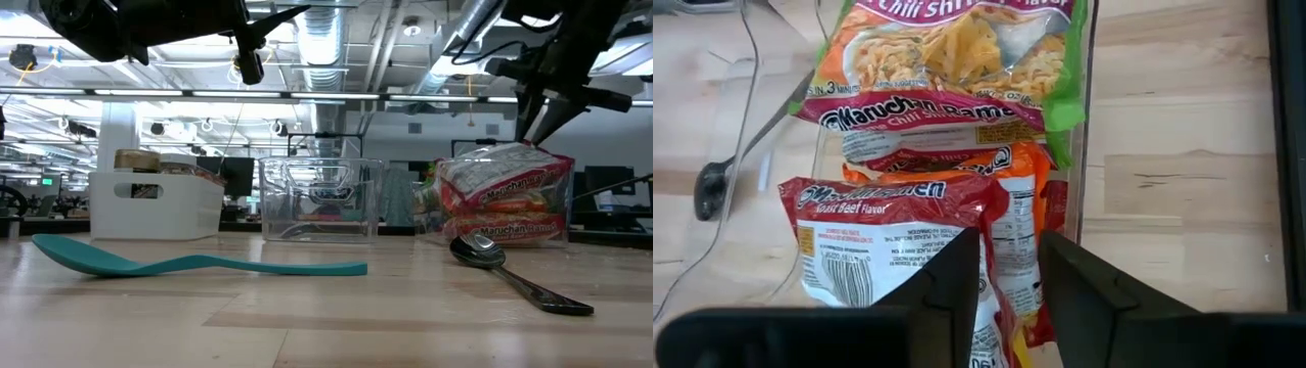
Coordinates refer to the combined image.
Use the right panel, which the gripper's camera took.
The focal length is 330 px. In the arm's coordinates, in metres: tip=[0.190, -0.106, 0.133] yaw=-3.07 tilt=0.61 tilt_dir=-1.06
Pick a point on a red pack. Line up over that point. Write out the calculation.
Red pack: at (889, 240)
Going straight down, the gripper lands at: (1050, 245)
Offset right in the image ≈ -0.054 m
Offset up in the image ≈ 0.001 m
Image right, in the arm's axes = (cos(yaw), sin(yaw)) = (cos(-3.07), sin(-3.07)) = (-0.997, -0.072)
Image up, in the arm's axes = (-sin(yaw), cos(yaw)) = (0.072, -0.997)
Move = offset right × image right + offset up × image up = -0.054 × (-0.997, -0.072) + 0.001 × (0.072, -0.997) = (0.054, 0.003) m
Target = tip + move = (0.190, -0.106) + (0.054, 0.003) = (0.244, -0.103) m
Distance to move = √(0.054² + 0.003²) = 0.054 m
Already lined up (within 0.02 m)? 0.054 ≥ 0.02, so no
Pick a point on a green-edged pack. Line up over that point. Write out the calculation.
Green-edged pack: at (950, 62)
Going straight down, the gripper lands at: (1050, 245)
Offset right in the image ≈ -0.028 m
Offset up in the image ≈ 0.075 m
Image right, in the arm's axes = (cos(yaw), sin(yaw)) = (cos(-3.07), sin(-3.07)) = (-0.997, -0.072)
Image up, in the arm's axes = (-sin(yaw), cos(yaw)) = (0.072, -0.997)
Move = offset right × image right + offset up × image up = -0.028 × (-0.997, -0.072) + 0.075 × (0.072, -0.997) = (0.033, -0.073) m
Target = tip + move = (0.190, -0.106) + (0.033, -0.073) = (0.223, -0.179) m
Distance to move = √(0.033² + (-0.073)²) = 0.080 m
Already lined up (within 0.02 m)? 0.080 ≥ 0.02, so no
